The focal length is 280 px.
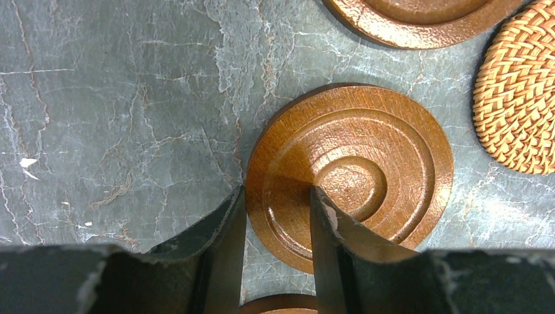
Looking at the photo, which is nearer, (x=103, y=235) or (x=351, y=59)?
(x=351, y=59)

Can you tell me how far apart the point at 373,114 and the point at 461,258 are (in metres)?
0.108

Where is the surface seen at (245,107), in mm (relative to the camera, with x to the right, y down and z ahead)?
(-18, -25, 138)

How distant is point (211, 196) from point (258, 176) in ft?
0.103

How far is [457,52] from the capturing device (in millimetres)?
136

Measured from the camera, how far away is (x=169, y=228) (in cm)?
15.9

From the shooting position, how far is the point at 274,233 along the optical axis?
0.500ft

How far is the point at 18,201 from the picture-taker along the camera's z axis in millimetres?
147

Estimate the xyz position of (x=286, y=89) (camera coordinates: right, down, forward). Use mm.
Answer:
(2, -33, 137)

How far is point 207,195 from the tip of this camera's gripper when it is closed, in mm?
38

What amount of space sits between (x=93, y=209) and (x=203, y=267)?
123 millimetres

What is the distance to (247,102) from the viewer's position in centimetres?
13.7

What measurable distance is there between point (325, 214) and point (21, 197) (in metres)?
0.158

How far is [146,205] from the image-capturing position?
15.3cm

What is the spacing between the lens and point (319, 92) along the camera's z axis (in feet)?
0.426

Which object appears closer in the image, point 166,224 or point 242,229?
point 242,229

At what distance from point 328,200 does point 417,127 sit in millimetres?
58

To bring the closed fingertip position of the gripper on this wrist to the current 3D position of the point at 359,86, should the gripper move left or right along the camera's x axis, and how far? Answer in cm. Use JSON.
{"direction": "right", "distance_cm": 3.7}

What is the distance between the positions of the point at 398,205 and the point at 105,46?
16.4cm

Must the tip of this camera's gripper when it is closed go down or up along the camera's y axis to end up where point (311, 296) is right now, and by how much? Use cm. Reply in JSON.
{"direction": "down", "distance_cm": 7.1}

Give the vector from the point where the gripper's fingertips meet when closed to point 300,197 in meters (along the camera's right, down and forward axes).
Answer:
(0.011, 0.002, 0.000)

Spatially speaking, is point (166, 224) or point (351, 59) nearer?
point (351, 59)

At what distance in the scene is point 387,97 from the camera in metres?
0.130

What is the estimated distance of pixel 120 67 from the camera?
128 mm

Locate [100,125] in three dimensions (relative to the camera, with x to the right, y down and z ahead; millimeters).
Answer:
(-88, -16, 136)
